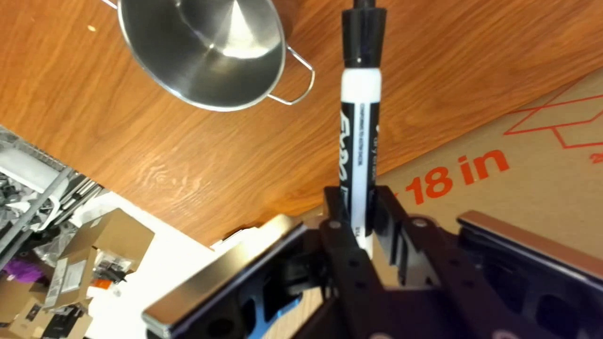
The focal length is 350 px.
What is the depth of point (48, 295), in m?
1.502
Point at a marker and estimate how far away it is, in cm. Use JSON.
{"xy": [363, 19], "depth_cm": 12.8}
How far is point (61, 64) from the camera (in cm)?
30.5
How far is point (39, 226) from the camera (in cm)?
150.5
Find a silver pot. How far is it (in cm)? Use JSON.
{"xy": [208, 45], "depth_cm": 26.8}
